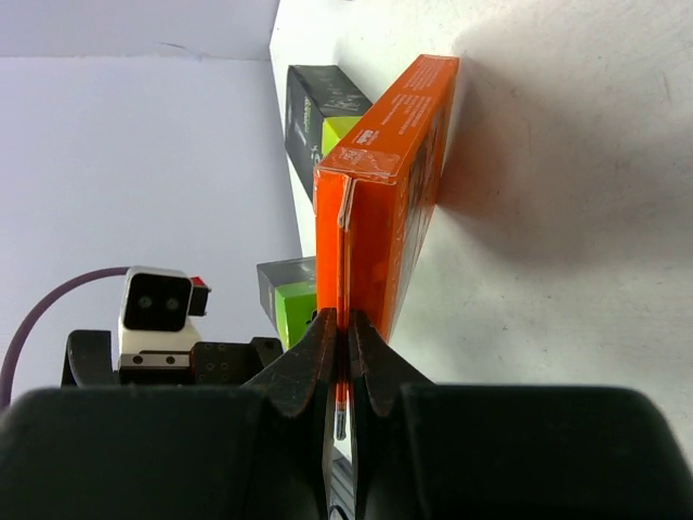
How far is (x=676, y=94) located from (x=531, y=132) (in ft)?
0.226

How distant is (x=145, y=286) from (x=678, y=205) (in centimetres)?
29.5

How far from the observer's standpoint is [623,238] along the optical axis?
0.172 metres

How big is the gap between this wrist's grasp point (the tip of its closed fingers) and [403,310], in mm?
238

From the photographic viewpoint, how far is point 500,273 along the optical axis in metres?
0.248

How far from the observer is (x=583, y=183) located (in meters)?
0.187

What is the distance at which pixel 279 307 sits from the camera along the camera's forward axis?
15.97 inches

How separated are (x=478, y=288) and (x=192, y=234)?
22.45 inches

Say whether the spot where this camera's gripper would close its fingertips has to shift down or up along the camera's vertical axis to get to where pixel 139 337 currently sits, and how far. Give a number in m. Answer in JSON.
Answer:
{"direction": "down", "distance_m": 0.035}

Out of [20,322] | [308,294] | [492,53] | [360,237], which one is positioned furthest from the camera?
[20,322]

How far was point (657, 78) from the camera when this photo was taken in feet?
0.500

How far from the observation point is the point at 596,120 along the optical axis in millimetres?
177

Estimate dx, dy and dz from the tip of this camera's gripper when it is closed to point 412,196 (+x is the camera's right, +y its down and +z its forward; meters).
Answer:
(0.027, -0.040, 0.002)

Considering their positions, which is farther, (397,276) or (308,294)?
(308,294)

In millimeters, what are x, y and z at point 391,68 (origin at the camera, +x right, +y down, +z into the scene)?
(38, -153, 343)

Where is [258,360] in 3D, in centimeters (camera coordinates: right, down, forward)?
(-5.8, 6.9, 28.7)

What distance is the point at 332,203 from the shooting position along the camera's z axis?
125 millimetres

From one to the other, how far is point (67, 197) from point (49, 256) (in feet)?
0.316

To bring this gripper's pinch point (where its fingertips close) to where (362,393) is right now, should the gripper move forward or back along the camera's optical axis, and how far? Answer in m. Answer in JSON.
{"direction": "back", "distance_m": 0.073}

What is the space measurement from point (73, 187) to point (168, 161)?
0.151 meters

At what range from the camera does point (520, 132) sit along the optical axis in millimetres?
219

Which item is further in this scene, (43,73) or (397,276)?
(43,73)

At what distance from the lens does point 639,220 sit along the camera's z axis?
0.165 meters

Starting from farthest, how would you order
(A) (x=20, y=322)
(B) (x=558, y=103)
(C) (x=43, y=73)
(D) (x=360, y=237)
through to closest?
(C) (x=43, y=73)
(A) (x=20, y=322)
(B) (x=558, y=103)
(D) (x=360, y=237)

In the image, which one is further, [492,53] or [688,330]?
[492,53]

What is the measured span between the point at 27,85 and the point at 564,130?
2.641 feet

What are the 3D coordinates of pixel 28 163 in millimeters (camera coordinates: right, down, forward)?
(-493, -149, 658)
